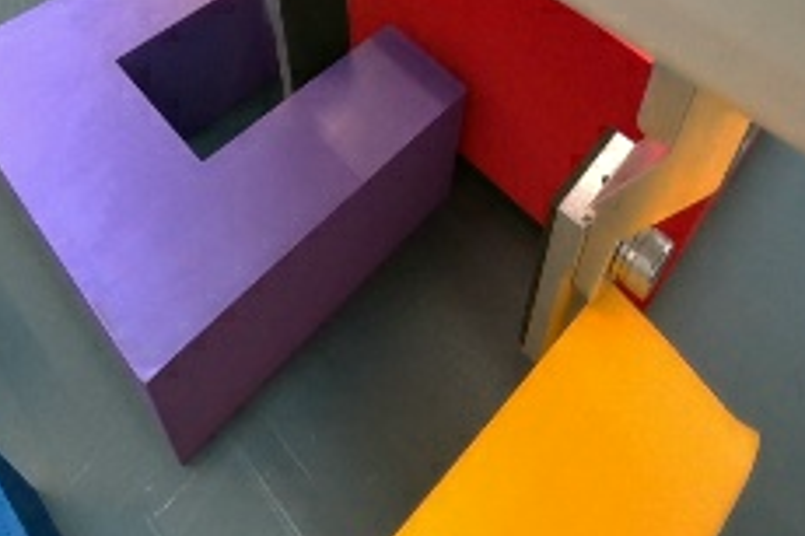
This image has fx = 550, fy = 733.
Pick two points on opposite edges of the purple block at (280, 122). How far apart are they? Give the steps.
True size ≈ 9.8 cm
Edge pixels: (61, 260), (408, 42)
Size in pixels = √((408 - 61)² + (260 - 42)²) = 410 px
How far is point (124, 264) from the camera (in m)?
0.12
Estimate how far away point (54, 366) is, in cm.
13.8
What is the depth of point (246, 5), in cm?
16.8
